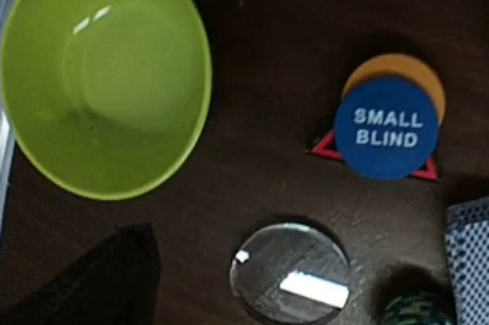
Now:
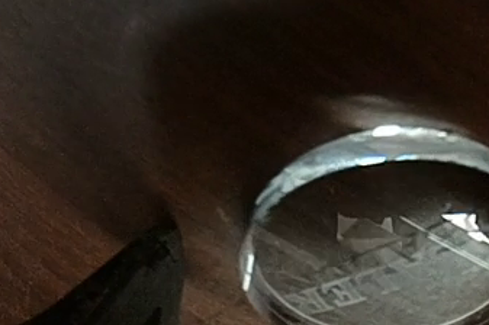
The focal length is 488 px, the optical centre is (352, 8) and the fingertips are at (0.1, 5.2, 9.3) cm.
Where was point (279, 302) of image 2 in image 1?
[248, 306]
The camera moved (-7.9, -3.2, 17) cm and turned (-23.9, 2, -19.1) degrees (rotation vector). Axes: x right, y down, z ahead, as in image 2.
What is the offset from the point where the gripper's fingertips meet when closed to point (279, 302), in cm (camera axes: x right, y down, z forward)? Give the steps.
In image 1: (248, 306)
Lens distortion: too large to triangulate
Depth by eye ≈ 8.7 cm
Right of the camera ≈ -1.5 cm
Down from the camera ≈ 6.0 cm
From the fingertips = (right, down, depth) − fingertips = (-1.5, 6.0, 8.7) − (0.1, 5.2, 9.3) = (-1.6, 0.8, -0.6) cm
Between the fingers? yes
